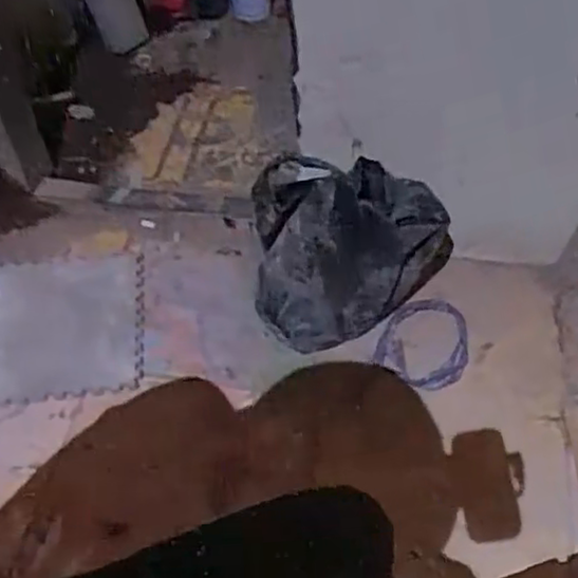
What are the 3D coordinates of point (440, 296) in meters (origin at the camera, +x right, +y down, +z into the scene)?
(0.273, 0.014, 1.322)

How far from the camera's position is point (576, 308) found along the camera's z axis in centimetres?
128.0

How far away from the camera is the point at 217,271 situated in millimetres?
1371

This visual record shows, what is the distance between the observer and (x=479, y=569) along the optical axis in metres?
1.03

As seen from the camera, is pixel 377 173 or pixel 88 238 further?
pixel 88 238

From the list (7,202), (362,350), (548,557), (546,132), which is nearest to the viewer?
(548,557)

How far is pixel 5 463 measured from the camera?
3.816ft

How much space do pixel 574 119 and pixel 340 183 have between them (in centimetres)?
38.0

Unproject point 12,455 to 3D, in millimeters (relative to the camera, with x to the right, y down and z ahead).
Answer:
(-420, 257, 1171)

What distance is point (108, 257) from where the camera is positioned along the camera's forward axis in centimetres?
140.3

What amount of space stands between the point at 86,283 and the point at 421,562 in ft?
2.46

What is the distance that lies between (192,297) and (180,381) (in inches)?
6.84

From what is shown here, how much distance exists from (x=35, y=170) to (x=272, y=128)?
0.46 meters

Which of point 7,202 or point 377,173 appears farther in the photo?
point 7,202

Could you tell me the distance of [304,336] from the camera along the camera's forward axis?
125.6 cm

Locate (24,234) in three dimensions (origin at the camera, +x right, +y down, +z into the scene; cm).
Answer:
(-49.1, -10.0, 145.9)

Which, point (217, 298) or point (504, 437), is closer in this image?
point (504, 437)

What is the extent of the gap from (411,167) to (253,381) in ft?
1.47

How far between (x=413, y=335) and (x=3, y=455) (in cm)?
67.6

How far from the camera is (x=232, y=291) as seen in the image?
52.80 inches

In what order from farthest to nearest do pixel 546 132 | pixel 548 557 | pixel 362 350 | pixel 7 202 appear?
pixel 7 202
pixel 362 350
pixel 546 132
pixel 548 557

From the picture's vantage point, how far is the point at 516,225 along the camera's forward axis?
130.5cm

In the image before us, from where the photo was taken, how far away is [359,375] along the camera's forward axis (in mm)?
1238
